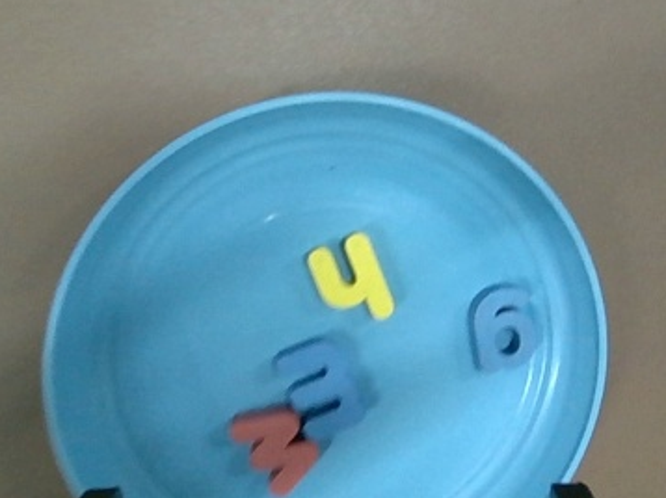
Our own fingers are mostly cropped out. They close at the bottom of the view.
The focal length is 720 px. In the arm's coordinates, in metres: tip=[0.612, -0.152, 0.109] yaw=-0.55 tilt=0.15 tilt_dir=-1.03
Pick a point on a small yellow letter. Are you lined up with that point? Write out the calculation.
Small yellow letter: at (369, 287)
Spot straight below the gripper: (317, 342)
Gap right in the image ≈ 0.021 m
Gap up in the image ≈ 0.020 m
Image right, in the arm's axes = (cos(yaw), sin(yaw)) = (cos(-0.55), sin(-0.55)) = (0.853, -0.523)
Image up, in the arm's axes = (-sin(yaw), cos(yaw)) = (0.523, 0.853)
Move = gap right · image right + gap up · image up = 0.021 · (0.853, -0.523) + 0.020 · (0.523, 0.853) = (0.028, 0.006) m
Target = tip + move = (0.612, -0.152) + (0.028, 0.006) = (0.640, -0.146) m
Length of the move = √(0.028² + 0.006²) = 0.029 m
Lined up (within 0.02 m)? 0.029 ≥ 0.02, so no
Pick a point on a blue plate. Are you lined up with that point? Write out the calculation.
Blue plate: at (186, 290)
Spot straight below the gripper: (317, 342)
Gap right in the image ≈ -0.046 m
Gap up in the image ≈ 0.021 m
Image right, in the arm's axes = (cos(yaw), sin(yaw)) = (cos(-0.55), sin(-0.55)) = (0.853, -0.523)
Image up, in the arm's axes = (-sin(yaw), cos(yaw)) = (0.523, 0.853)
Move = gap right · image right + gap up · image up = -0.046 · (0.853, -0.523) + 0.021 · (0.523, 0.853) = (-0.028, 0.042) m
Target = tip + move = (0.612, -0.152) + (-0.028, 0.042) = (0.584, -0.110) m
Length of the move = √((-0.028)² + 0.042²) = 0.050 m
Lined up (within 0.02 m)? 0.050 ≥ 0.02, so no
